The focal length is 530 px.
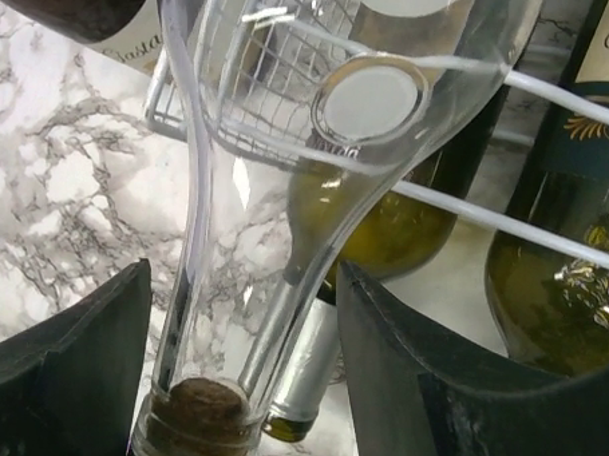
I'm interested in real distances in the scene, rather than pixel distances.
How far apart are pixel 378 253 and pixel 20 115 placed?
1.174 feet

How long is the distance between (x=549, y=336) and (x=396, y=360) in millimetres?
132

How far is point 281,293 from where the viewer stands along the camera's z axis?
0.395 feet

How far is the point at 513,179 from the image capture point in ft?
0.843

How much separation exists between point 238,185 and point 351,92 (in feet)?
0.102

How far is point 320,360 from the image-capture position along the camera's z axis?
0.772 feet

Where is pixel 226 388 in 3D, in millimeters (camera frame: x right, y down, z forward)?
(-18, 36, 118)

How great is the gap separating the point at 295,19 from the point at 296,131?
0.075ft

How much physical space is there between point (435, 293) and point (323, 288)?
71 mm

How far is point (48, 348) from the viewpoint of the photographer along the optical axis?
0.085 m

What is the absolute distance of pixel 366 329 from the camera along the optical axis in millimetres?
107

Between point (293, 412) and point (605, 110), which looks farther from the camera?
point (293, 412)

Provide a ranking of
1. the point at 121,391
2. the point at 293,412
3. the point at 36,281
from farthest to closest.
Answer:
the point at 36,281 > the point at 293,412 > the point at 121,391

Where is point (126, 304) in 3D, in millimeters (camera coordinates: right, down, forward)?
(-40, 17, 116)

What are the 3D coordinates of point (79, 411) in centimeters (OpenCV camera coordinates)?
(-3.8, 3.1, 8.8)

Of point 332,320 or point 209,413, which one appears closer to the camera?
point 209,413

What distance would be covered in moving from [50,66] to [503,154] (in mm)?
356

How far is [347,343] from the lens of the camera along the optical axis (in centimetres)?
13.4

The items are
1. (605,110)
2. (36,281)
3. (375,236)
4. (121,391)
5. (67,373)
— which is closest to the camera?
(67,373)

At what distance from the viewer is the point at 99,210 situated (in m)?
0.376

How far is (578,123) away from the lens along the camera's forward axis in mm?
181

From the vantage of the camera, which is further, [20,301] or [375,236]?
[20,301]

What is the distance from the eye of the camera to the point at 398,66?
11.3 centimetres
